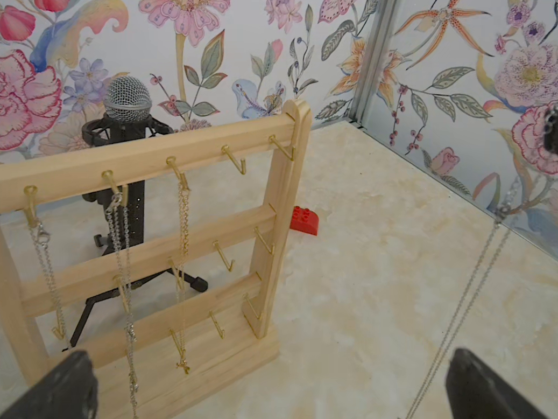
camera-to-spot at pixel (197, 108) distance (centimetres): 65
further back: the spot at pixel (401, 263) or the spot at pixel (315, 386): spot at pixel (401, 263)
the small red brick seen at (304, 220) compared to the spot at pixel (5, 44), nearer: spot at pixel (5, 44)
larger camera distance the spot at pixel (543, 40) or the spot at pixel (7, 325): spot at pixel (543, 40)
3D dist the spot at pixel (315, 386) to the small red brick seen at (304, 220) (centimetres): 23
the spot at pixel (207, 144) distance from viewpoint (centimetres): 25
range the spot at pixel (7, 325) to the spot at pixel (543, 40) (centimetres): 81
